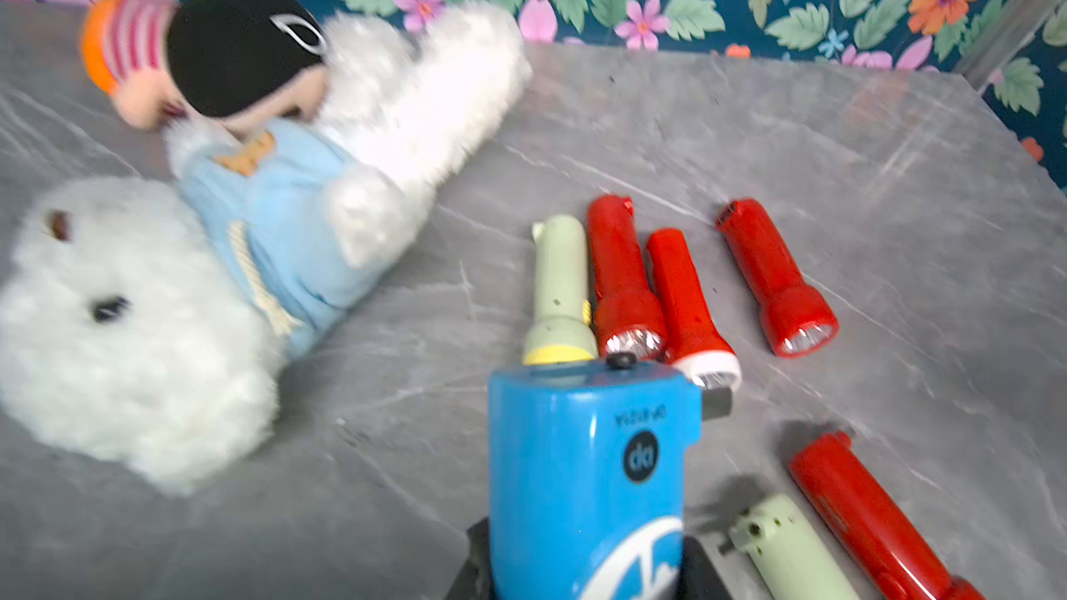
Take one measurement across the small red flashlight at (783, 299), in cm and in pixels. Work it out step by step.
True span ≈ 12.2 cm
Edge pixels: (727, 206), (814, 350)
Apparent span = √((814 - 727)² + (350 - 206)²) = 168 px
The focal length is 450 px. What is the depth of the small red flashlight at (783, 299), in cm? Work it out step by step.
Distance from the camera = focal length × true span / apparent span = 450 × 12.2 / 168 = 32.7 cm
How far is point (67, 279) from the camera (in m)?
0.18
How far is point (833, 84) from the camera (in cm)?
55.5
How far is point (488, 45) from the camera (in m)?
0.29
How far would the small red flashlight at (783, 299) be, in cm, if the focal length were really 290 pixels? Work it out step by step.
Distance from the camera = focal length × true span / apparent span = 290 × 12.2 / 168 = 21.1 cm
